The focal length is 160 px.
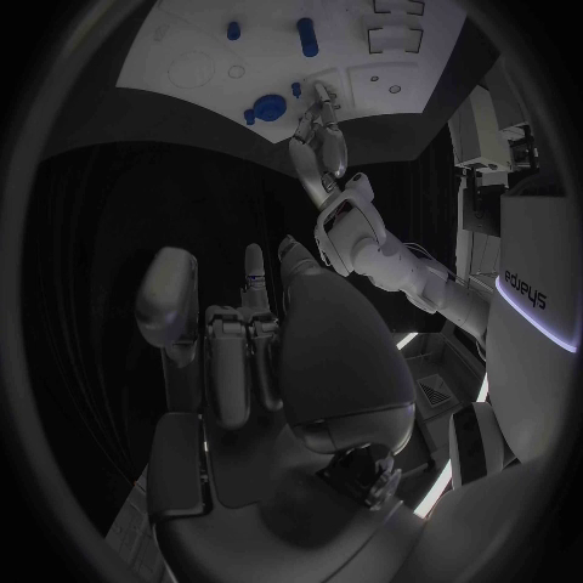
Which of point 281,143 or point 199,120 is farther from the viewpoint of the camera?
point 281,143

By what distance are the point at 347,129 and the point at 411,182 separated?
1081mm

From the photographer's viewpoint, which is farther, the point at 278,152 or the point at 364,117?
the point at 278,152

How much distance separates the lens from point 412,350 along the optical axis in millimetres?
2311

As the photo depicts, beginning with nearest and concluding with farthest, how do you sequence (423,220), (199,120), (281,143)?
1. (199,120)
2. (281,143)
3. (423,220)

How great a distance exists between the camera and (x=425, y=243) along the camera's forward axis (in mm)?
1046

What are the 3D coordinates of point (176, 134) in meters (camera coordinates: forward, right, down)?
(0.230, -0.231, -0.260)

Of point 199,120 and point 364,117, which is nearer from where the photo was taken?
point 199,120

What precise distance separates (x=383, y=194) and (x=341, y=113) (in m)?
1.01

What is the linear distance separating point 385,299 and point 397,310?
15.2cm

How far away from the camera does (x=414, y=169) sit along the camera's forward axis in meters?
0.93

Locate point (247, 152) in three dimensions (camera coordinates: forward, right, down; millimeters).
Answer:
(421, -124, -338)

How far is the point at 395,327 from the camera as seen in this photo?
4.074ft

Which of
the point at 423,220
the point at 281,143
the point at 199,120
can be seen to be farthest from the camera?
the point at 423,220

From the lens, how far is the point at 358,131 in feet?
1.14

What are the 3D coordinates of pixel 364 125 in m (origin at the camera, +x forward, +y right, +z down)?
(0.314, 0.201, -0.344)

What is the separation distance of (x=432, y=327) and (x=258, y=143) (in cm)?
176.1

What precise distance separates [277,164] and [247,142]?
0.24m

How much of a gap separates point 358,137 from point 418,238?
1087 mm

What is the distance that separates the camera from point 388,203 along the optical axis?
3.423 feet

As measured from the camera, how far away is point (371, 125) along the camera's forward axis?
1.016 ft

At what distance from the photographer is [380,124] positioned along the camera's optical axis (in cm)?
29.6

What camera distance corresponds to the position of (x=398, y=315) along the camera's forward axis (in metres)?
1.21
